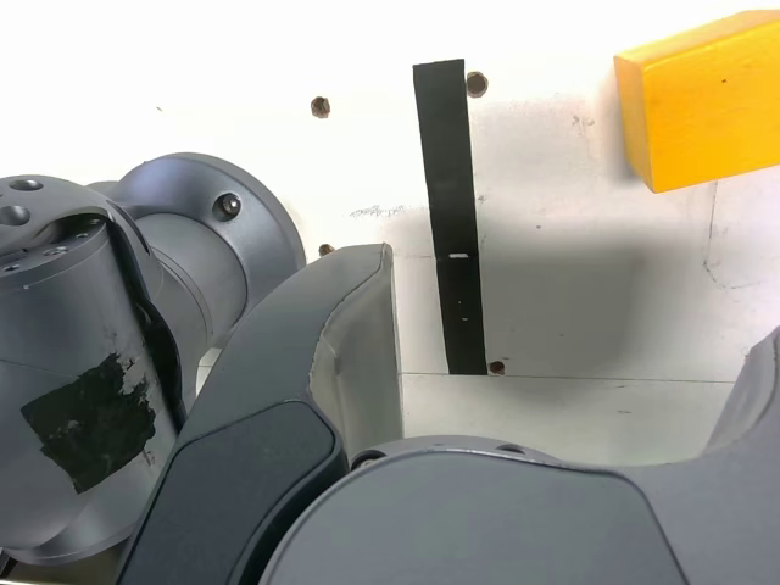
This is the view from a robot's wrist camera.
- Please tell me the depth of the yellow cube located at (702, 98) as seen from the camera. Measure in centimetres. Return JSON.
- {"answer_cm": 13.4}
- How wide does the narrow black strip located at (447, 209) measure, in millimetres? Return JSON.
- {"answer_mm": 20}
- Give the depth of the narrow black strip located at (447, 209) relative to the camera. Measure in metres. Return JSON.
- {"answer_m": 0.209}
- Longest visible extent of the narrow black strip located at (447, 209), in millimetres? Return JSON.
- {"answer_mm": 148}
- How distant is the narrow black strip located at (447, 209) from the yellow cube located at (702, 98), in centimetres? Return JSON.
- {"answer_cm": 9.9}
